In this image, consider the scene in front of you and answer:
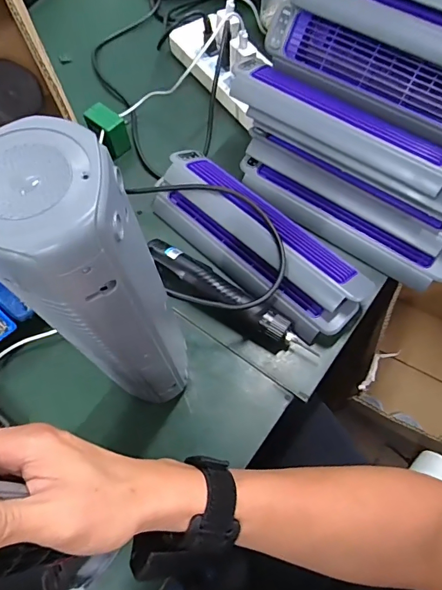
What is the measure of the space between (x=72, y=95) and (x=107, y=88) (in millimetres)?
54

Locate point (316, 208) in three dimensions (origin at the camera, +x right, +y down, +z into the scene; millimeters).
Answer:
(125, -112, 547)

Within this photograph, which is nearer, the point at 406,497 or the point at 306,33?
the point at 406,497

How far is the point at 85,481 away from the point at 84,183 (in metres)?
0.159

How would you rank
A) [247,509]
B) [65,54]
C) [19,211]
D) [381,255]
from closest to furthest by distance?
[19,211]
[247,509]
[381,255]
[65,54]

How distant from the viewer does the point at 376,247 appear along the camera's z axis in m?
0.520

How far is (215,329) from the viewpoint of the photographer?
19.59 inches

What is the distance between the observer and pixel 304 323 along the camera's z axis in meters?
0.475

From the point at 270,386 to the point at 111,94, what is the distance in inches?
19.96

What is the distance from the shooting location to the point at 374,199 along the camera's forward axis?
1.698 feet

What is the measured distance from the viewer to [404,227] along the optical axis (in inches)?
20.20

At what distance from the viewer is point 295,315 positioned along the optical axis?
480mm

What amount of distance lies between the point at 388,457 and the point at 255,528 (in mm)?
538

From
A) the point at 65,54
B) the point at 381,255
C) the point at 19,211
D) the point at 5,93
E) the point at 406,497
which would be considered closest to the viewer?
the point at 19,211

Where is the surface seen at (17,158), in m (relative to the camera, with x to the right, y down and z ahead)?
(-0.097, -0.065, 0.206)

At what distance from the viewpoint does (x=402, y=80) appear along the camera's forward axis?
1.464ft

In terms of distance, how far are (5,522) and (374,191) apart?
1.583ft

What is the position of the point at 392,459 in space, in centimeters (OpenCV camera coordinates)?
(30.1, 29.0, 73.0)

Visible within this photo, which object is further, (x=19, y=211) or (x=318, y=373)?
(x=318, y=373)

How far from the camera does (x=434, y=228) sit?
484mm

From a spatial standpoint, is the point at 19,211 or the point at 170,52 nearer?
the point at 19,211

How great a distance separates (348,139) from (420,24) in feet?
0.431

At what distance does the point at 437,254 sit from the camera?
19.31 inches
